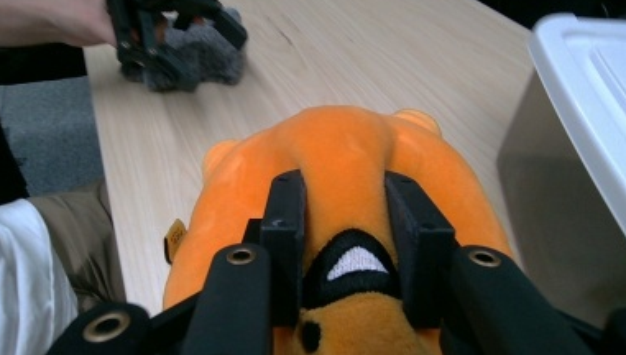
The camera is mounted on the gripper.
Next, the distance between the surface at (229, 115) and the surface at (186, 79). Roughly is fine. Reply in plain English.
Measured in 3D, the distance from the surface at (229, 115) to the surface at (186, 79) is 8 cm.

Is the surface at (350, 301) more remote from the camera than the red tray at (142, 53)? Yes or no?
This photo doesn't show any red tray.

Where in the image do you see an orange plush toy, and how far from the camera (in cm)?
(344, 155), 10 cm

